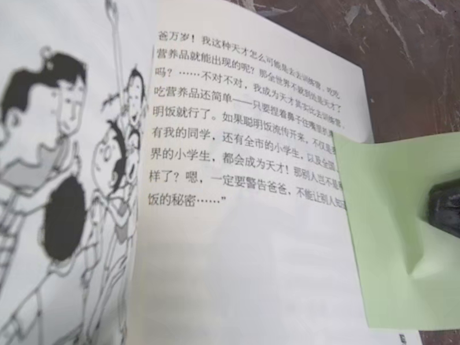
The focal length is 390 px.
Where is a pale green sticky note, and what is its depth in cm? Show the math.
Pixel: (433, 282)
Edges: (417, 139), (440, 328)
Size in pixels = √((440 − 417)² + (328 − 139)²) = 190 px
Physical size ≈ 7.8 cm
Depth = focal length × physical size / size in pixels = 390 × 7.8 / 190 = 16.0 cm
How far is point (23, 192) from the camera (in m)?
0.065
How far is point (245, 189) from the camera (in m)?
0.144
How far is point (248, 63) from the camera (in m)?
0.174
